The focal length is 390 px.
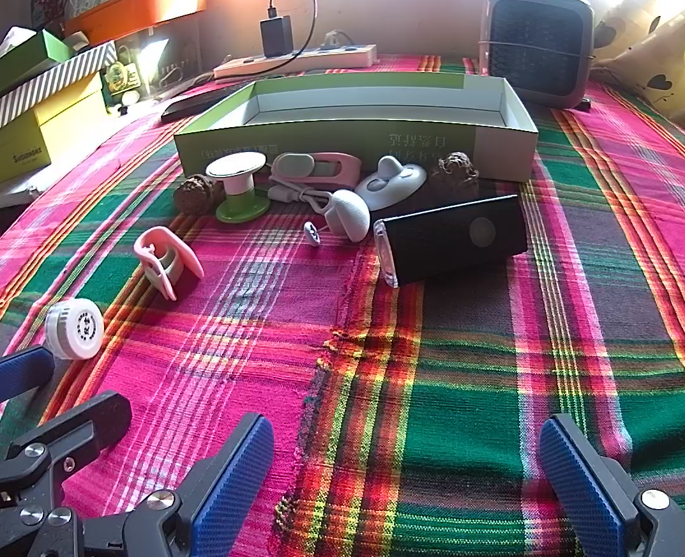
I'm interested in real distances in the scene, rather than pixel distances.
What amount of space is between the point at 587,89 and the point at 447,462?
58.3 cm

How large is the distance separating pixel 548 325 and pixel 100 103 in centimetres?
68.9

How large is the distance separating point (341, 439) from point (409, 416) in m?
0.02

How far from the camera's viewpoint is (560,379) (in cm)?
12.1

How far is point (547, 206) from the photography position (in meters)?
0.20

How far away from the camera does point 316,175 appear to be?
0.720ft

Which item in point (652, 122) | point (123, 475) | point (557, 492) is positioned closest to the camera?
point (557, 492)

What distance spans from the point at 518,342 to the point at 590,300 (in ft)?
0.15

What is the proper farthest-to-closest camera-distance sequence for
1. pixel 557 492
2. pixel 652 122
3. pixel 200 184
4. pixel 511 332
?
pixel 652 122 > pixel 200 184 > pixel 511 332 > pixel 557 492

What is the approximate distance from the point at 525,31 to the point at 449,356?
1.167 feet

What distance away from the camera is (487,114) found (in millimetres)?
318

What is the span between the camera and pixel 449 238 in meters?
0.16

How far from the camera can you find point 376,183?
0.654 feet

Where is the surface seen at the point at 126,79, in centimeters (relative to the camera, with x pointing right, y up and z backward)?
(-42.0, 37.9, -59.5)

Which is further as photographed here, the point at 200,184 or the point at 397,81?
the point at 397,81

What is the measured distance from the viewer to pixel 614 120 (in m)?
0.34

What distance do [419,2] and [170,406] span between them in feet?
2.30

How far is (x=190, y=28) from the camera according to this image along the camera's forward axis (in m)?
0.62

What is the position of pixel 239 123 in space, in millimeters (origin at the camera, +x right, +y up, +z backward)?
(-99, 145, -341)

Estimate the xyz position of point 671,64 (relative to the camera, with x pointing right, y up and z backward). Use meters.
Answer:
(0.490, 0.363, -0.386)

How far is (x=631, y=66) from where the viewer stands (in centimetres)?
43.3

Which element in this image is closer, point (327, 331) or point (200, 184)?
point (327, 331)

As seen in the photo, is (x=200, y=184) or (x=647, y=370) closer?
(x=647, y=370)
